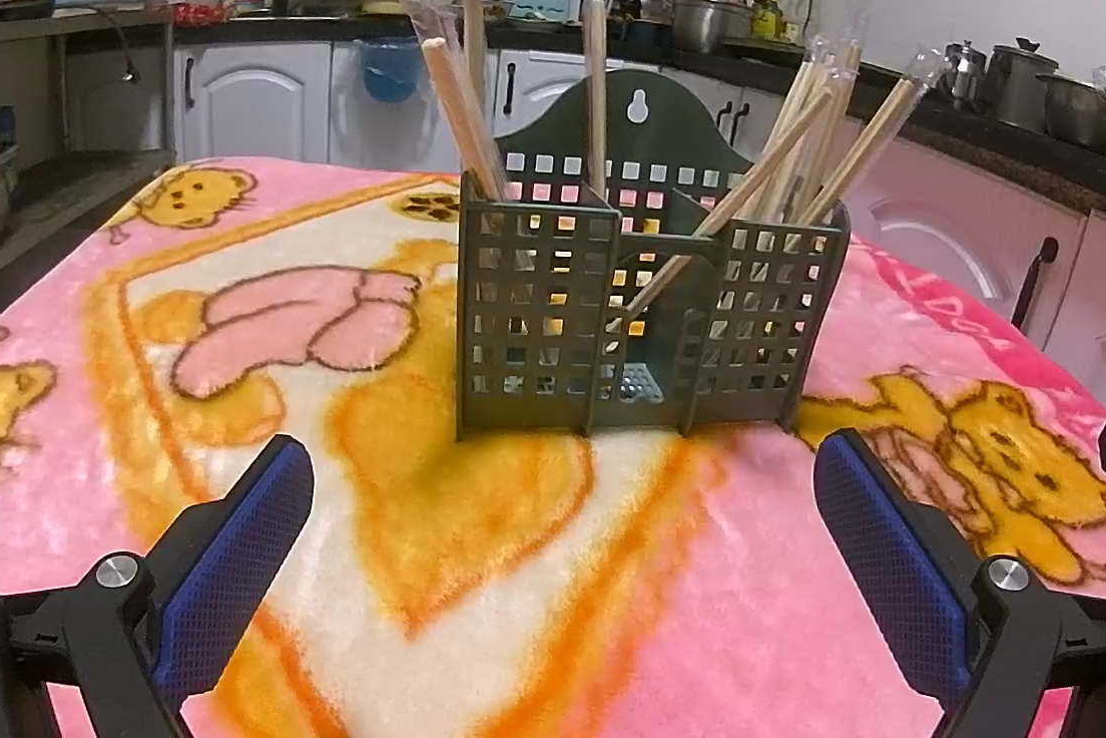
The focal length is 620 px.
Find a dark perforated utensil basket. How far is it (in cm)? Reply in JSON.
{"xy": [552, 261], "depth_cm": 24.9}
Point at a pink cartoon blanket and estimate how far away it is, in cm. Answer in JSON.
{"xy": [546, 668], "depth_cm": 16.4}
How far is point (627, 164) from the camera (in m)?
0.31
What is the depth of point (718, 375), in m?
0.28
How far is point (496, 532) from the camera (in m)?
0.22
